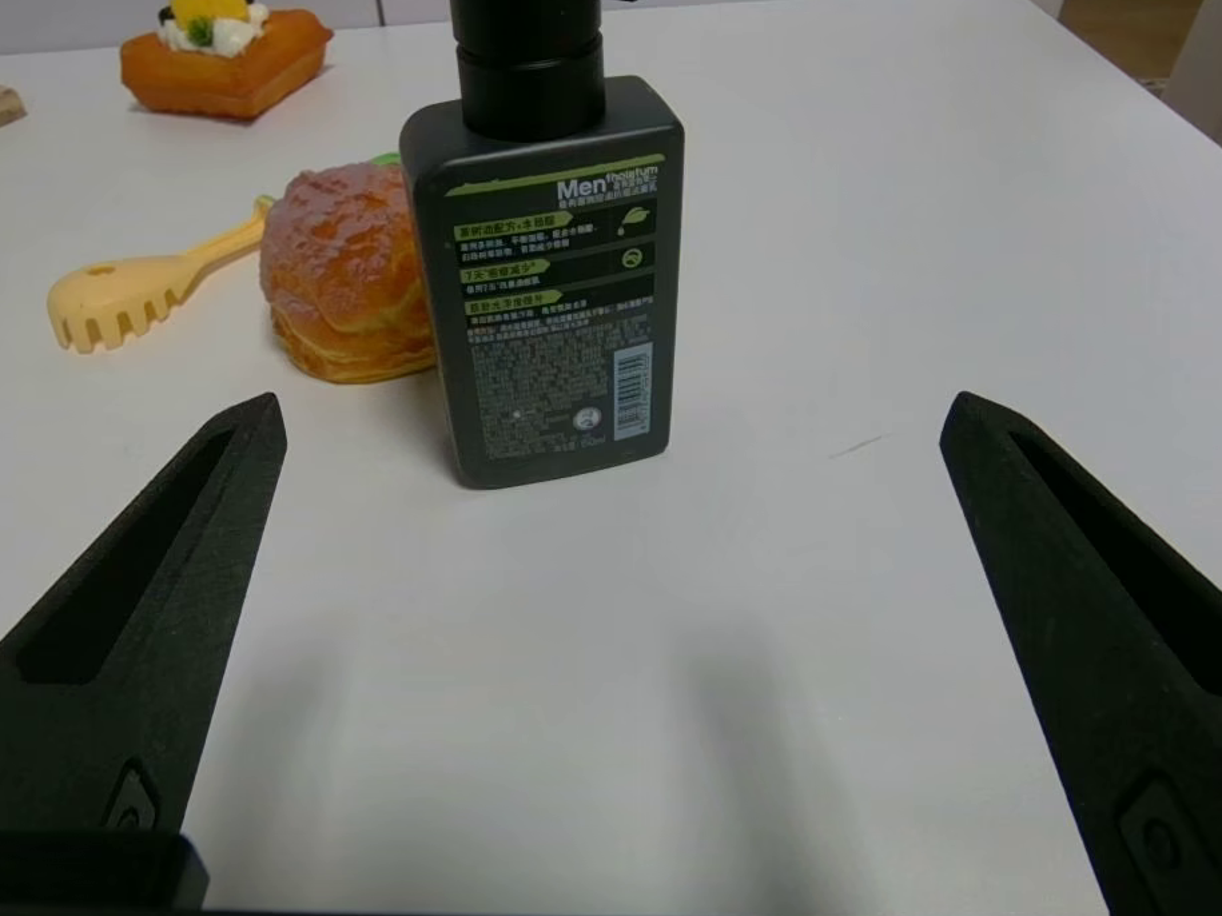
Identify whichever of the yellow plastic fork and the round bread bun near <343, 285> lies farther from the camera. yellow plastic fork
